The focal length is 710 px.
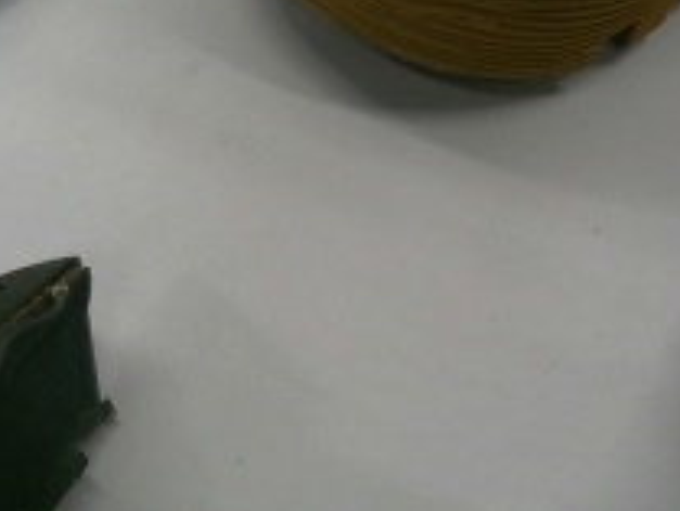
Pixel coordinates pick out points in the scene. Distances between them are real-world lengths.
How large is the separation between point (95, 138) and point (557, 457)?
0.290 ft

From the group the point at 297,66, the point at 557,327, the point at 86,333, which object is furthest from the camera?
the point at 297,66

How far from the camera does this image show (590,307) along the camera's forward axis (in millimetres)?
104

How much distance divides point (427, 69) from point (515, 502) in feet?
0.239

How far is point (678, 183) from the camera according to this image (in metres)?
0.113

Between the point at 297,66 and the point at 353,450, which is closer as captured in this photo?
the point at 353,450

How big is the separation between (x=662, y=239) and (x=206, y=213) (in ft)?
0.236

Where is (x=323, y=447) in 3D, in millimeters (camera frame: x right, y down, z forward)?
(-2, 26, 97)

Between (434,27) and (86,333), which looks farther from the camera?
(434,27)

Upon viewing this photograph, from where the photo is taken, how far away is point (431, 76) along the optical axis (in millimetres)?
124

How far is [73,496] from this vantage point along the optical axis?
0.311 ft

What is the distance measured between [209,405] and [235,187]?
35 mm

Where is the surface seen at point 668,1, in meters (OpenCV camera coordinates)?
(0.054, -0.042, 0.114)

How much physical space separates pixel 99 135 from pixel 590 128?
83 millimetres

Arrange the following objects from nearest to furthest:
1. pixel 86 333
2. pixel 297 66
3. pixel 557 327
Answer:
1. pixel 86 333
2. pixel 557 327
3. pixel 297 66

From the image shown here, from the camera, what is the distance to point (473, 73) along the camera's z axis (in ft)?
0.371

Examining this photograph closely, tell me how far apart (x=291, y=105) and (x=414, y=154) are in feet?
0.076

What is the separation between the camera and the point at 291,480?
95 mm

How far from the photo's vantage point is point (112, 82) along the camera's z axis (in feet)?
0.411

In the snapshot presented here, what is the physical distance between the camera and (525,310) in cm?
10.4

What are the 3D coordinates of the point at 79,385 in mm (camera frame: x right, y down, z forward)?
(-29, 14, 80)

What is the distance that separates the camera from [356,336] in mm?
103

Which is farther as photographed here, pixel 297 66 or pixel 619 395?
pixel 297 66
